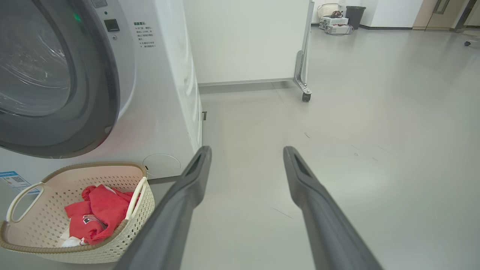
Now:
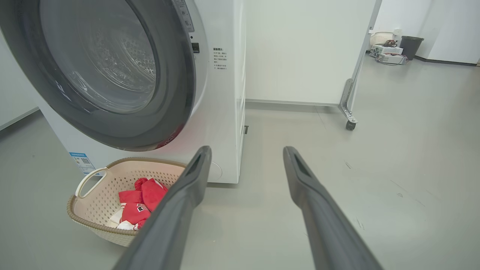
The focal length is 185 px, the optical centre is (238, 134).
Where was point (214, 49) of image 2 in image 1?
[135, 24]
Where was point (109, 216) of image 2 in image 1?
[59, 235]
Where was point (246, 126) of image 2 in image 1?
[204, 112]
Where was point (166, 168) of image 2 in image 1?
[115, 171]
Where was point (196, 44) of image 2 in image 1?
[113, 20]
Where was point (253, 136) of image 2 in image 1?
[212, 122]
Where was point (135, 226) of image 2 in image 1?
[81, 241]
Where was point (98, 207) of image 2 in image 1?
[42, 228]
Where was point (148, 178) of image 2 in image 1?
[97, 185]
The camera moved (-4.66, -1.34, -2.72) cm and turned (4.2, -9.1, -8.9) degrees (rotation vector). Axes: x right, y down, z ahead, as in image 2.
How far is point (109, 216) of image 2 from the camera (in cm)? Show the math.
Same point in image 1: (59, 235)
Lens distortion: too large to triangulate
Depth ≈ 52.2 cm
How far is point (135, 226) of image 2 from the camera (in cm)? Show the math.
Same point in image 1: (81, 241)
Lens distortion: too large to triangulate
Depth ≈ 37.5 cm
